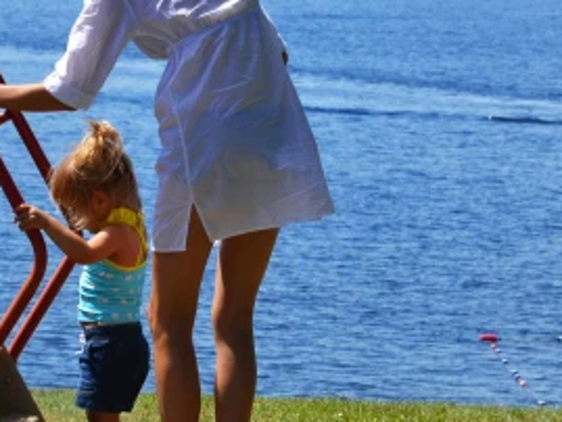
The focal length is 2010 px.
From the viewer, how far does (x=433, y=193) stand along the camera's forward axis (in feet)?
134

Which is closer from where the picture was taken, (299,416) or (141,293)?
(141,293)

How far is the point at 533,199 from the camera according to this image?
133 feet

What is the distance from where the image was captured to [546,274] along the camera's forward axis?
106 feet

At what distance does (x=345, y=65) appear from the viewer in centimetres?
7074

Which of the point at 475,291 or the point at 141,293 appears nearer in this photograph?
the point at 141,293

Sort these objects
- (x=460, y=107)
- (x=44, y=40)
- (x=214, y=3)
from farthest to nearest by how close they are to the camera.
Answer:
(x=44, y=40) > (x=460, y=107) > (x=214, y=3)

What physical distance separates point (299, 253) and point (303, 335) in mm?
7016

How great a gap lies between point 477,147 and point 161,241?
4218 cm

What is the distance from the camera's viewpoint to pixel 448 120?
5484cm

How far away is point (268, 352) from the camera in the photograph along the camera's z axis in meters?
25.3

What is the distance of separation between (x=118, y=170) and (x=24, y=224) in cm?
45

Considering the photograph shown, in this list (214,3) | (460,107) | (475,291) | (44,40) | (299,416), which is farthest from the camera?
(44,40)

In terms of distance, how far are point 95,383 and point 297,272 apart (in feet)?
78.0

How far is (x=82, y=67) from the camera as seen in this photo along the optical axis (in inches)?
277

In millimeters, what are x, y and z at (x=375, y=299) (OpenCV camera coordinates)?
(1377, 1299, 29416)

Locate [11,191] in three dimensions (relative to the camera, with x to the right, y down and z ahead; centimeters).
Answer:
(-111, -8, 829)

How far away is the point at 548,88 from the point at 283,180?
5887 centimetres

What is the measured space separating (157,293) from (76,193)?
61 centimetres

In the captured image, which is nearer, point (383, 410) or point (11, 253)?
point (383, 410)

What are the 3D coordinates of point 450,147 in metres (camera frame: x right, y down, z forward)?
(4.13, -1.55, 48.86)

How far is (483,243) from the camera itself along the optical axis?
1386 inches

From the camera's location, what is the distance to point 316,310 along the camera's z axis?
1118 inches
